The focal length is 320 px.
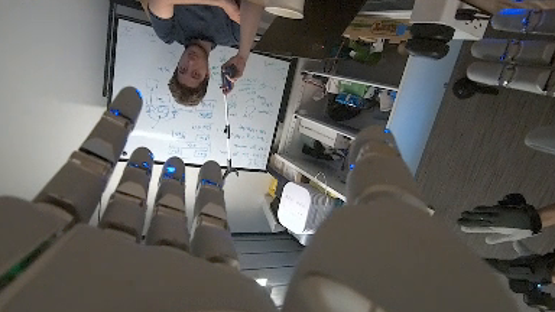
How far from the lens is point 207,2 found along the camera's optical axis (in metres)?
1.324

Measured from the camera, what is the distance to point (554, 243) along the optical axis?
1424 mm

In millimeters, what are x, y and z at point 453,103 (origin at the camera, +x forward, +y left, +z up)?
(1609, -785, 217)

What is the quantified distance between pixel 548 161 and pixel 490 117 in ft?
0.816

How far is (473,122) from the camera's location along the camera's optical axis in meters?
1.561

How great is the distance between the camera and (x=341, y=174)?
220.8 centimetres

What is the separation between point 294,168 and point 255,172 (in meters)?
0.294

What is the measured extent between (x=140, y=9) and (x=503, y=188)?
1.908m

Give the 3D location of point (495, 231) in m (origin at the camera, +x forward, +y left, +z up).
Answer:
(1.195, -0.725, -0.243)

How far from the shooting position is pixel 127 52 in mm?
1715

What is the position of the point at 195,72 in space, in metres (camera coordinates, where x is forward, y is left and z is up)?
(1.454, 0.384, 0.352)

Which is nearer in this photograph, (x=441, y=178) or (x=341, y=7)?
(x=341, y=7)

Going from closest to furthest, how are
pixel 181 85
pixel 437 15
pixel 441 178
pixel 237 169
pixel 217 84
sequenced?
pixel 437 15, pixel 181 85, pixel 441 178, pixel 217 84, pixel 237 169

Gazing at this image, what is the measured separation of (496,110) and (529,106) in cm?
10.3

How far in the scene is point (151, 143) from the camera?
191.9cm

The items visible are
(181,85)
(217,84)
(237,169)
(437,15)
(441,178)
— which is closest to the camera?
(437,15)

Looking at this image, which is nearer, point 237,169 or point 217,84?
point 217,84

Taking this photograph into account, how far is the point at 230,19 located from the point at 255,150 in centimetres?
99.1

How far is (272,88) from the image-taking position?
2213 millimetres

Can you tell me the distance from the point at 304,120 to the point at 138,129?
45.40 inches

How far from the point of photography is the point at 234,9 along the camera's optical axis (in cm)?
138.9

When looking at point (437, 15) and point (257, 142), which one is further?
point (257, 142)

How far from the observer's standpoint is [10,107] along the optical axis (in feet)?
5.456
